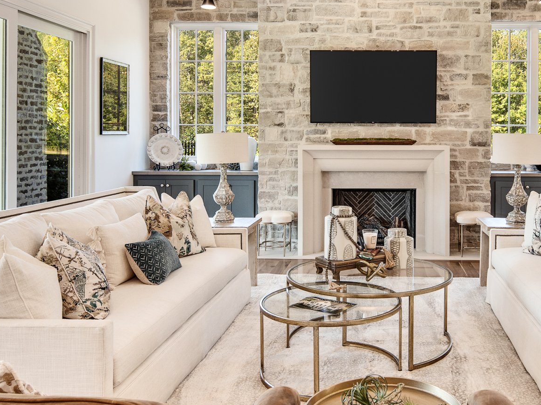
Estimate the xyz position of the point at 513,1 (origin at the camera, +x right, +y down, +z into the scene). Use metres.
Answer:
(2.58, -2.15, 5.66)

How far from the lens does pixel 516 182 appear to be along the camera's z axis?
4192mm

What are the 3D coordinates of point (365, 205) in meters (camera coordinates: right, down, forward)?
(0.97, 0.02, 5.70)

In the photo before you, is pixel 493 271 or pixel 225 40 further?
pixel 225 40

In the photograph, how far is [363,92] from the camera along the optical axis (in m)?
5.52

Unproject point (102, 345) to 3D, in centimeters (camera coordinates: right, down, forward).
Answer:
(-55, 48, 214)

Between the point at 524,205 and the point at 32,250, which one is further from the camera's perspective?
the point at 524,205

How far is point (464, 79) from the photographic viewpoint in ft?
17.6

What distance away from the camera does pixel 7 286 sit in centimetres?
223

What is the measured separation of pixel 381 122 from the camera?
556 centimetres

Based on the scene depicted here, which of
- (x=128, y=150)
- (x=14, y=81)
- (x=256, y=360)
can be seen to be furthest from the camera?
(x=128, y=150)

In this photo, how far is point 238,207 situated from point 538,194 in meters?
3.45

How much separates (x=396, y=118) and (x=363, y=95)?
1.29 ft

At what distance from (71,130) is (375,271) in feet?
11.2

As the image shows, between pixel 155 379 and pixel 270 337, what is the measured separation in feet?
3.35

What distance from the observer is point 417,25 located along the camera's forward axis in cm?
537

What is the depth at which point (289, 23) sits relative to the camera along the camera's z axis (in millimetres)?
5621

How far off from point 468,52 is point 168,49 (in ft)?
10.9

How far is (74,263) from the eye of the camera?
8.21ft

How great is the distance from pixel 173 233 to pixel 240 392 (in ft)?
3.99

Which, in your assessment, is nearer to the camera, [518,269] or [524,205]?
[518,269]

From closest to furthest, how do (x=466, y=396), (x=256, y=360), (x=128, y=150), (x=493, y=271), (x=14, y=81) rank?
(x=466, y=396)
(x=256, y=360)
(x=493, y=271)
(x=14, y=81)
(x=128, y=150)

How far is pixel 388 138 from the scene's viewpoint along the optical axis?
555cm
